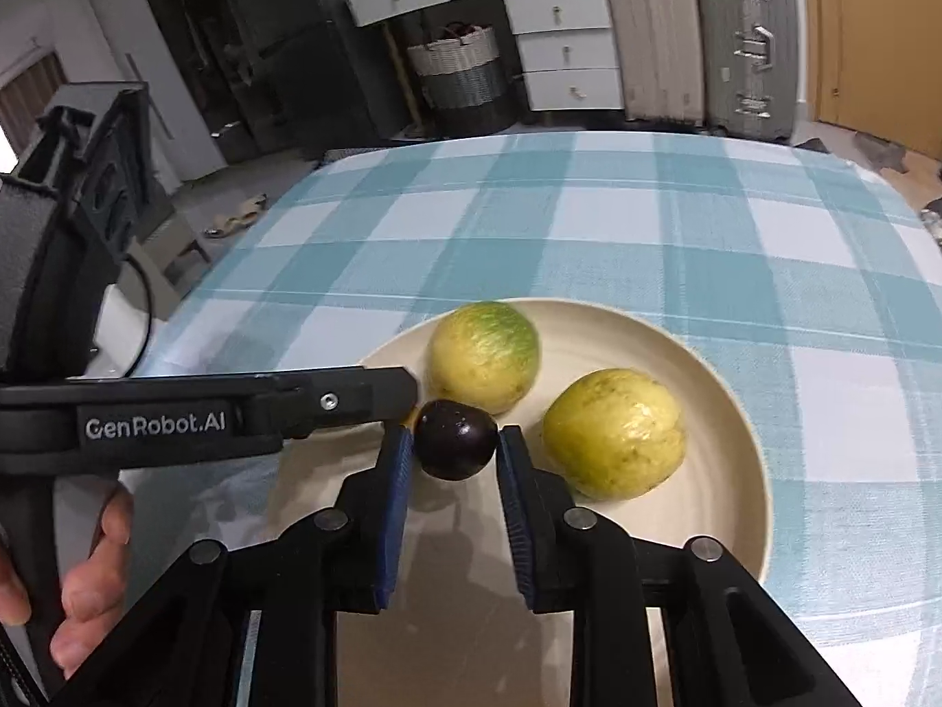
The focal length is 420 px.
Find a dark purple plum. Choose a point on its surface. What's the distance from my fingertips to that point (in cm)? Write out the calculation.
Where the fingertips would meet: pixel (456, 455), depth ≈ 12.9 cm
Dark purple plum: pixel (455, 438), depth ≈ 12.2 cm
Forward = object depth - fingertip depth = 12.2 - 12.9 = -0.7 cm
Right of the fingertips ≈ 0.0 cm
Down from the fingertips ≈ -0.7 cm
Total distance = sqrt(forward^2 + right^2 + down^2) = sqrt((-0.7)^2 + 0.0^2 + (-0.7)^2) = 1.0 cm
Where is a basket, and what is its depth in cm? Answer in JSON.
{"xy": [461, 69], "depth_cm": 136.2}
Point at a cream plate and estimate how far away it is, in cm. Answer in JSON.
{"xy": [728, 413], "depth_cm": 13.6}
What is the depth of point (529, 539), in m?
0.07
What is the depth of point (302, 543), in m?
0.07
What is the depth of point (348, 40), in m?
1.42
